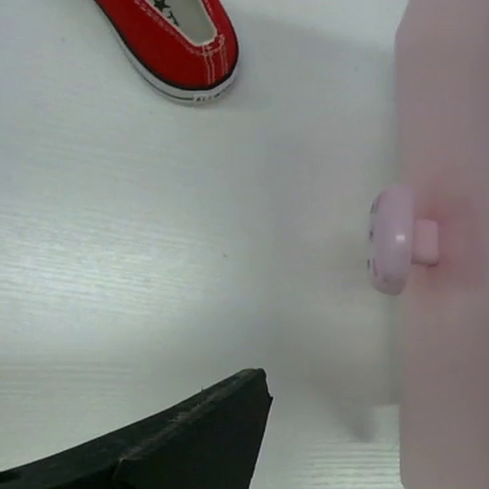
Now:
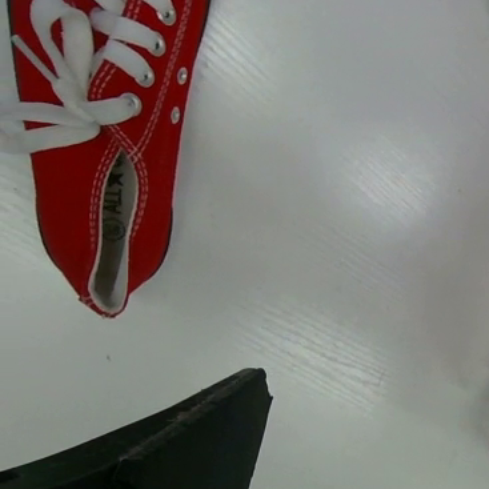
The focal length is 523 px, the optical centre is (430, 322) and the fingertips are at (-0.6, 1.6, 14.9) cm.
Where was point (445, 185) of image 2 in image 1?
[204, 259]
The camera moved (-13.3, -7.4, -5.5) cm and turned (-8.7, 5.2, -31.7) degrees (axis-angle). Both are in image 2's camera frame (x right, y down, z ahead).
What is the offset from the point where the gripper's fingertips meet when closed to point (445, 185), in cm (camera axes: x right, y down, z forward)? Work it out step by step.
Same point in image 1: (204, 259)
Lens distortion: small
Corrected for the turn = (204, 259) rotated by (8.7, -5.2, 31.7) degrees = (232, 41)
Parallax in x = 232 − 445 = -213 px
Pixels from centre = 232 − 430 = -198 px
Depth = (focal length × move right − pixels from centre × move ahead) / parallax = (523 × (-13.3) − (-198) × (-5.5)) / (-213) = (-6955.9 − 1089) / (-213) = -8044.9 / (-213) = 37.8 cm
Right of the camera = (x − centre x) × depth / focal length = (445 − 430) × 37.8 / 523 = 1.1 cm
Down from the camera = (y − centre y) × depth / focal length = (185 − 322) × 37.8 / 523 = -9.9 cm
Offset = (right, down, depth) − fingertips = (1.1, -9.9, 37.8) − (-0.6, 1.6, 14.9) = (1.7, -11.5, 22.9) cm
Between the fingers? no
